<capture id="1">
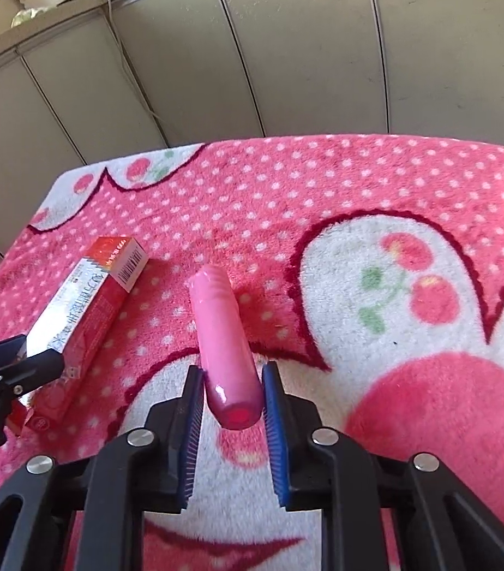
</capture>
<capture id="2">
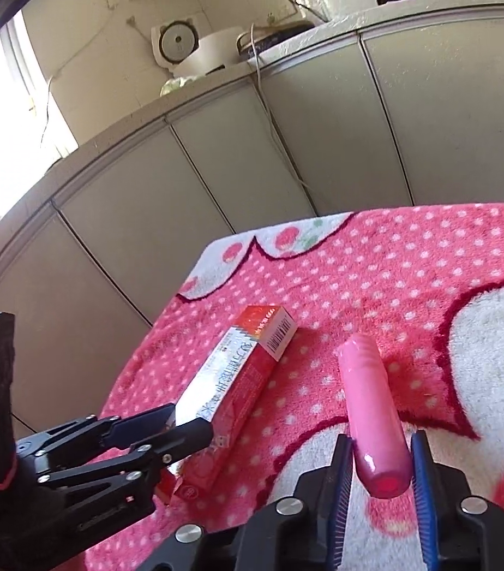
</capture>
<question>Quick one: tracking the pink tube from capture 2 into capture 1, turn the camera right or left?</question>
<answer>left</answer>
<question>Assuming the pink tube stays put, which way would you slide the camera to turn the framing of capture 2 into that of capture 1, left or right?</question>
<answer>right</answer>
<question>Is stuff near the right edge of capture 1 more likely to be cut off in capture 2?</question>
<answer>yes</answer>
